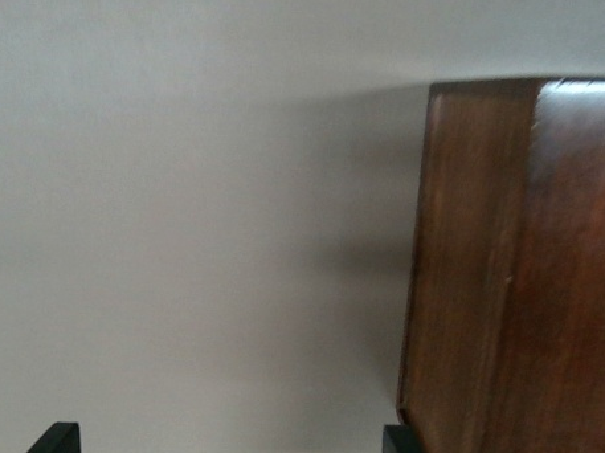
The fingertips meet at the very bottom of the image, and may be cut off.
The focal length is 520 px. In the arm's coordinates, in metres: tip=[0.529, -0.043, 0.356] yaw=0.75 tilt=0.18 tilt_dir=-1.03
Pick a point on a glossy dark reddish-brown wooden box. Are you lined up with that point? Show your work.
Glossy dark reddish-brown wooden box: at (540, 396)
Going straight down, the gripper lands at: (266, 223)
Error right in the picture ≈ 0.179 m
Error up in the picture ≈ -0.071 m
Picture right, in the arm's axes = (cos(yaw), sin(yaw)) = (cos(0.75), sin(0.75)) = (0.732, 0.682)
Picture up, in the arm's axes = (-sin(yaw), cos(yaw)) = (-0.682, 0.732)
Move = error right * picture right + error up * picture up = 0.179 * (0.732, 0.682) + (-0.071) * (-0.682, 0.732) = (0.179, 0.070) m
New position = tip + move = (0.529, -0.043) + (0.179, 0.070) = (0.708, 0.027) m
Distance to move = sqrt(0.179^2 + 0.070^2) = 0.192 m
Lined up (within 0.02 m)? 0.192 >= 0.02, so no
